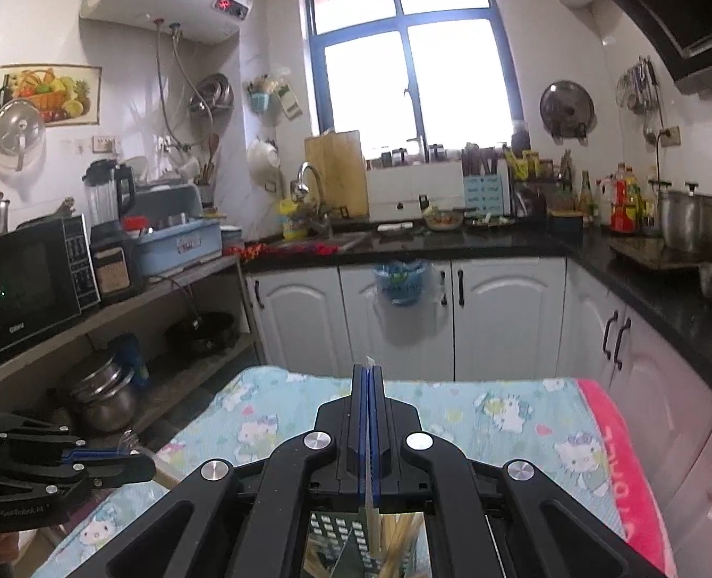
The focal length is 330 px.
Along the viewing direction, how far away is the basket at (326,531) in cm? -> 25 centimeters
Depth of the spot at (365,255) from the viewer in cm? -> 114 centimeters
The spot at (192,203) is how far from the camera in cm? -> 124 centimeters
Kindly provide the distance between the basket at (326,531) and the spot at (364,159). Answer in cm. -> 162 centimeters
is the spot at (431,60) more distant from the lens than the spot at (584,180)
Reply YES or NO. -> YES
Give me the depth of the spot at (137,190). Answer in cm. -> 98 centimeters
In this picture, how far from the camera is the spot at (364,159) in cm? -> 159 centimeters
